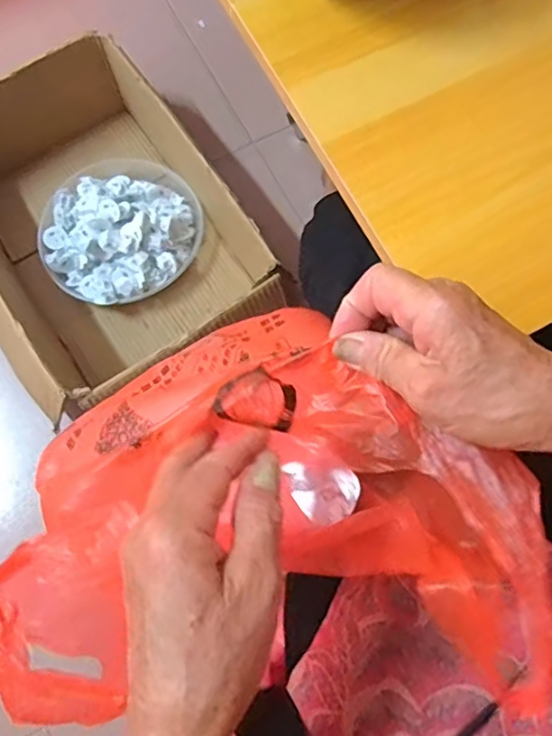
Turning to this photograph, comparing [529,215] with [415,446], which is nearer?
[415,446]

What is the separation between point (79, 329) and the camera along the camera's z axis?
84.7cm

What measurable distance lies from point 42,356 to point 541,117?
560 millimetres

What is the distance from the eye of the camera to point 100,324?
855 millimetres

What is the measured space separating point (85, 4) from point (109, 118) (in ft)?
0.911

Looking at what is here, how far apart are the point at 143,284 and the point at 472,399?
0.628m

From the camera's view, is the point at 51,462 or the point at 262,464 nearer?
the point at 262,464

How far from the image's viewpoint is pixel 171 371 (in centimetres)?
45.3

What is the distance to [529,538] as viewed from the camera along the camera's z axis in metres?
0.288

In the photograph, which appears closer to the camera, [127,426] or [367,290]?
[367,290]

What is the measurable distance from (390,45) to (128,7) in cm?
80.4

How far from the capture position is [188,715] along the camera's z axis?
23.0 centimetres

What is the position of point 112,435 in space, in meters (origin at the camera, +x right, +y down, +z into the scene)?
(-0.110, 0.045, 0.411)

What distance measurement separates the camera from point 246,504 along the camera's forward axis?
0.285m

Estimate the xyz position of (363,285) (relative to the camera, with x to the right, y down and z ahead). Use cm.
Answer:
(4.5, -4.3, 31.0)

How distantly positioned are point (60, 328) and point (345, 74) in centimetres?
58.2

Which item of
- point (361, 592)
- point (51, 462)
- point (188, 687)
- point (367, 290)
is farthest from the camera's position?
point (51, 462)

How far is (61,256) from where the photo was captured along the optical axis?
2.738 ft

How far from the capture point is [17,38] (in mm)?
1017

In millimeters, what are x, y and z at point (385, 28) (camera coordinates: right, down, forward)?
(77, -240, 413)

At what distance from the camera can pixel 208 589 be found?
0.248m

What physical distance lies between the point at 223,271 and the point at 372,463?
1.999 ft

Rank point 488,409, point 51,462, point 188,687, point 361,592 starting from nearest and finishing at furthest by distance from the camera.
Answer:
point 188,687, point 488,409, point 361,592, point 51,462
